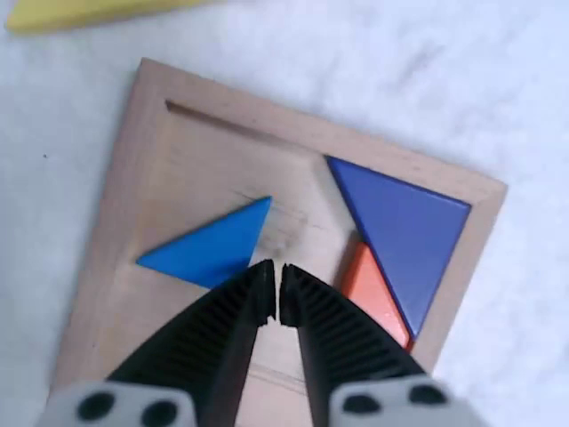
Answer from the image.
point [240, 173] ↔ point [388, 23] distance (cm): 6.5
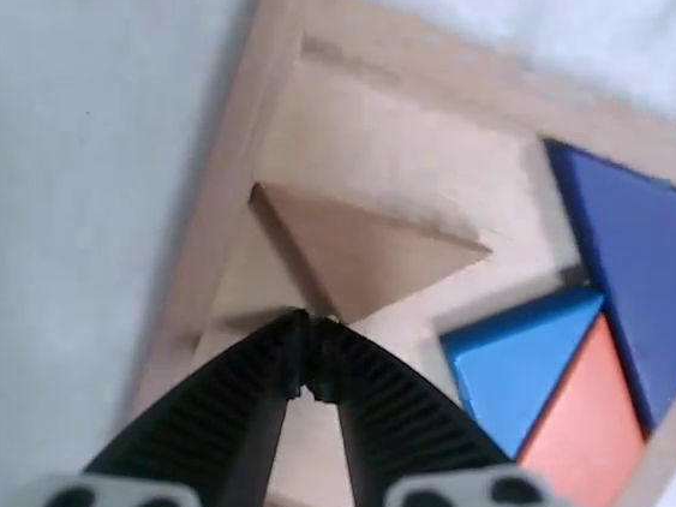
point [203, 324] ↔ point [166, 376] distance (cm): 1.5
